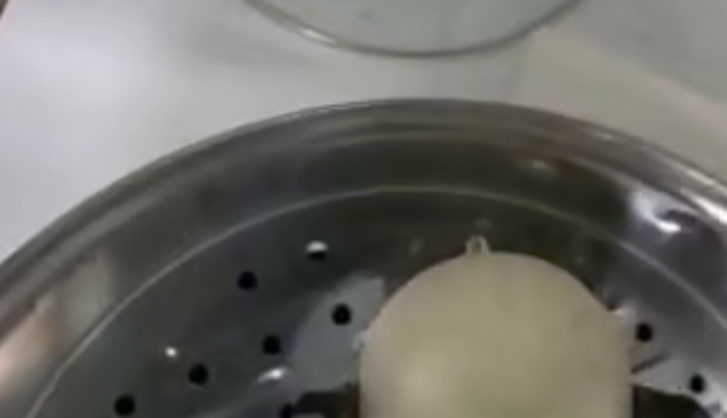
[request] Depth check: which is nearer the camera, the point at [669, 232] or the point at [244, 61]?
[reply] The point at [669, 232]
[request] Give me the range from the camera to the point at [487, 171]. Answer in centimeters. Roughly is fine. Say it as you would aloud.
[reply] Twenty-six centimetres
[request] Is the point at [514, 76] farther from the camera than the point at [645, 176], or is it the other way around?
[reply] The point at [514, 76]
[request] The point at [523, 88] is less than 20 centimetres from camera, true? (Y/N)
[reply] N
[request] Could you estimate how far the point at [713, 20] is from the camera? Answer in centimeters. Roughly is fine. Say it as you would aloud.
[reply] Forty-four centimetres
